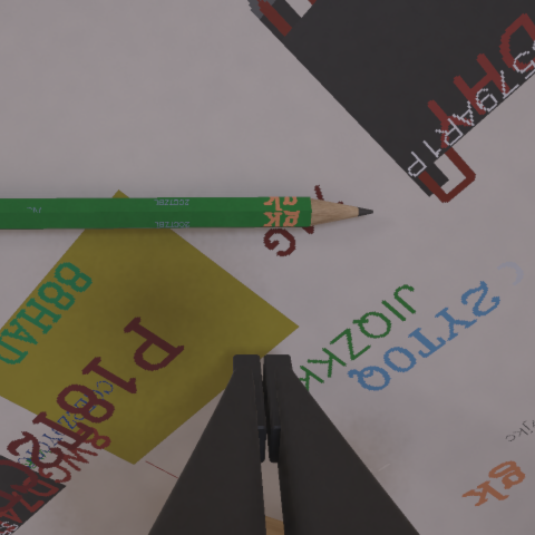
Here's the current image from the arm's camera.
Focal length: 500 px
How far does the hand need to go straight ahead to be even with point 49,94? Roughly is fine. ~1 cm
Could you work out how far sideways the hand must move to line up with the pencil? Roughly is fine. left: 5 cm
So is point 211,65 left of the fingers, or right of them? left
how much sideways and how much vertical for the gripper to target point 49,94
Roughly is fine. left: 5 cm, then up: 7 cm
